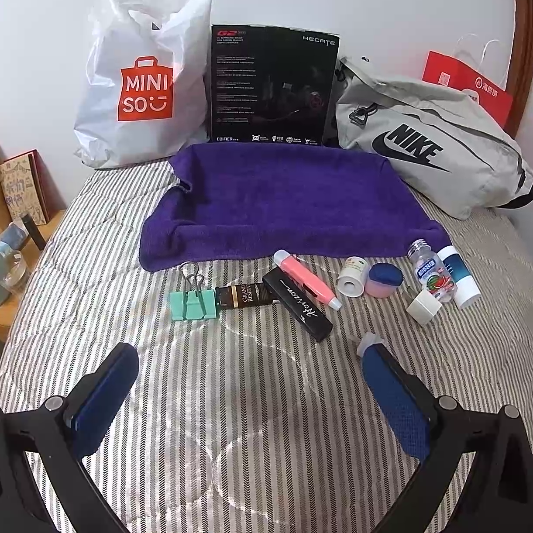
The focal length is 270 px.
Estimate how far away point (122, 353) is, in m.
0.09
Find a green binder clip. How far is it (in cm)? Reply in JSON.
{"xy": [194, 304], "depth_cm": 24.0}
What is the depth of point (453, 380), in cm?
19.5
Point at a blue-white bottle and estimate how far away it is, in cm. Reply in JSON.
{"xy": [460, 276], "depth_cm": 24.6}
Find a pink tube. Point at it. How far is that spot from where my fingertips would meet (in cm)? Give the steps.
Where the fingertips would meet: pixel (250, 338), depth ≈ 13.1 cm
Pink tube: pixel (305, 280), depth ≈ 26.1 cm
Forward = object depth - fingertip depth = 26.1 - 13.1 = 13.0 cm
Right of the fingertips ≈ 5.4 cm
Down from the fingertips ≈ -2.3 cm
Total distance = √(forward² + right² + down²) = √(13.0² + 5.4² + (-2.3)²) = 14.3 cm
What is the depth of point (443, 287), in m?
0.24
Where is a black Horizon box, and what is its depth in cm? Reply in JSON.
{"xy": [297, 304], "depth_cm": 23.7}
